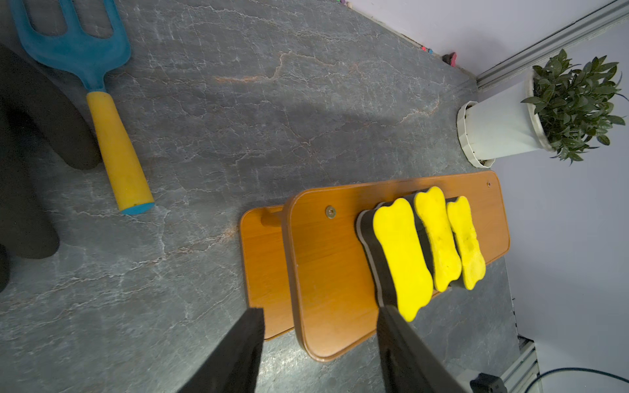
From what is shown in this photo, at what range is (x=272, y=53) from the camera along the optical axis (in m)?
0.302

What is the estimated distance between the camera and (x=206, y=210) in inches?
9.22

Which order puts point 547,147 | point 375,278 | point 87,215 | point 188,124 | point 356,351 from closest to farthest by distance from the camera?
point 375,278 < point 87,215 < point 188,124 < point 356,351 < point 547,147

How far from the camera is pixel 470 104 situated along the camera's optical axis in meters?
0.558

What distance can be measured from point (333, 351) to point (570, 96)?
21.78 inches

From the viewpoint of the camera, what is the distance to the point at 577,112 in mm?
382

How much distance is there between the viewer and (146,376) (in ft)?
0.633

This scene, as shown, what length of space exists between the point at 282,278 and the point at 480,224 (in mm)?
225

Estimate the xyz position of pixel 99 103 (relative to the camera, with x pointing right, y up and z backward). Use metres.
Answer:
(-0.185, 0.072, -0.187)

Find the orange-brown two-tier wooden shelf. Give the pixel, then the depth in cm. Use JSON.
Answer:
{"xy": [327, 258], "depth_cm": 13.6}

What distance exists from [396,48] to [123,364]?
1.940 feet

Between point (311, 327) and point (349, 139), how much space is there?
278 mm

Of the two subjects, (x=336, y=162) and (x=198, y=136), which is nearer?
(x=198, y=136)

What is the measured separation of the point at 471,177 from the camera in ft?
0.793

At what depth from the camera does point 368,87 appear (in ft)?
1.284

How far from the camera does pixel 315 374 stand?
0.888 feet

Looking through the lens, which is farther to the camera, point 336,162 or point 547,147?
point 547,147

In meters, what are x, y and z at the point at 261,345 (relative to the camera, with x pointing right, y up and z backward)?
(-0.024, -0.062, -0.096)
